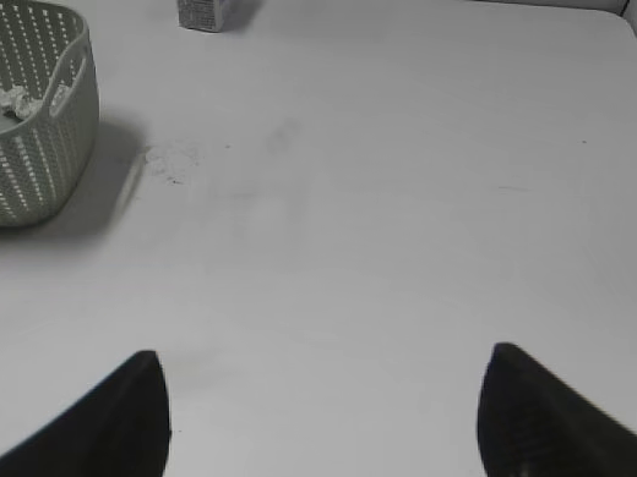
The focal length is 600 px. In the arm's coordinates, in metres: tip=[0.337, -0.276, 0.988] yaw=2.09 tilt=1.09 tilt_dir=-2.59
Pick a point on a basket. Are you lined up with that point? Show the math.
Basket: pixel (14, 133)
Spot straight below the gripper: below the picture
Error right in the picture ≈ -0.172 m
Error up in the picture ≈ 0.209 m
Picture right, in the arm's axes = (cos(yaw), sin(yaw)) = (cos(2.09), sin(2.09)) = (-0.496, 0.868)
Picture up, in the arm's axes = (-sin(yaw), cos(yaw)) = (-0.868, -0.496)
Move = error right · picture right + error up · picture up = -0.172 · (-0.496, 0.868) + 0.209 · (-0.868, -0.496) = (-0.096, -0.253) m
New position = tip + move = (0.337, -0.276) + (-0.096, -0.253) = (0.241, -0.529) m
Length of the move = √((-0.096)² + (-0.253)²) = 0.271 m
Lined up (within 0.02 m)? 0.271 ≥ 0.02, so no
